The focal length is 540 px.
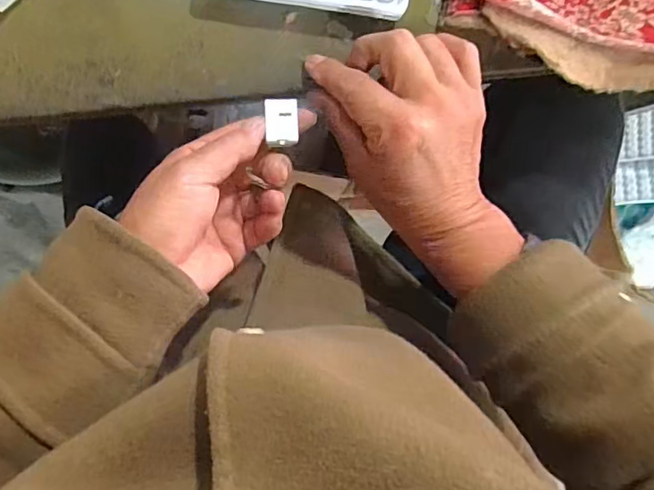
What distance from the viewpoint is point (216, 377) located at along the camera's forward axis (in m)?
0.204

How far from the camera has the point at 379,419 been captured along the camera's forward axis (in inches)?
7.52

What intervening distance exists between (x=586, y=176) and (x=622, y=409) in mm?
189

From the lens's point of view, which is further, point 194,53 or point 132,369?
point 194,53

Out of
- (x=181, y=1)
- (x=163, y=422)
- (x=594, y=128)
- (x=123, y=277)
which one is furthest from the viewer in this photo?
(x=594, y=128)

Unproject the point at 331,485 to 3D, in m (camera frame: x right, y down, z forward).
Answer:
(0.000, 0.081, 0.185)

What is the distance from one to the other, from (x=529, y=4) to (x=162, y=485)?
32.6 centimetres

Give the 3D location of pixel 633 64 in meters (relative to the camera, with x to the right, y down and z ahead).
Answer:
(0.181, -0.110, 0.348)

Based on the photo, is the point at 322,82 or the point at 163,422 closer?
the point at 163,422

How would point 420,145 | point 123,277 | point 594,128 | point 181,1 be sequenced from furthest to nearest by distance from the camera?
point 594,128 > point 181,1 > point 420,145 > point 123,277

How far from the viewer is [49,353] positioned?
9.76 inches

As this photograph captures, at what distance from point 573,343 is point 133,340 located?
0.228 metres

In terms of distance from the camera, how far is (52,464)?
212 mm

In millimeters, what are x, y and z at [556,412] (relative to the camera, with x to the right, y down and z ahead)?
(119, 89, 307)

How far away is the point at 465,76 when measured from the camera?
1.060ft

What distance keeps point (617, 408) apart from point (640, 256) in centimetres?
62.0

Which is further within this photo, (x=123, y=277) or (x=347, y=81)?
(x=347, y=81)

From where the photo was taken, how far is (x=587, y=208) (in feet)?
1.416

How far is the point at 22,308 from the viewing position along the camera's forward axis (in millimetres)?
255

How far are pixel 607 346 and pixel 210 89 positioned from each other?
0.270m

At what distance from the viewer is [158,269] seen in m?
0.267

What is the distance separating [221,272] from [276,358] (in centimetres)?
12.1

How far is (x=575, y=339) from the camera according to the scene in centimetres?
30.1
